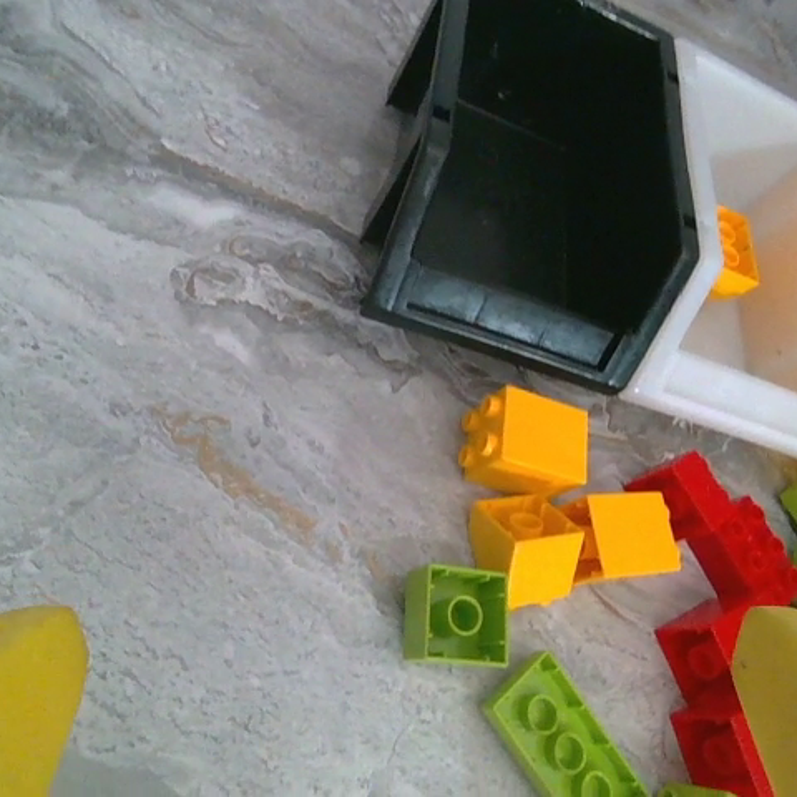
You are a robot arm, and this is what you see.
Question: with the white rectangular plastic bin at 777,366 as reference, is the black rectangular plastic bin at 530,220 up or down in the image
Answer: up

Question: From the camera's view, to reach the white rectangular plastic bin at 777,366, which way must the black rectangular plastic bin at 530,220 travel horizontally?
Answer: right

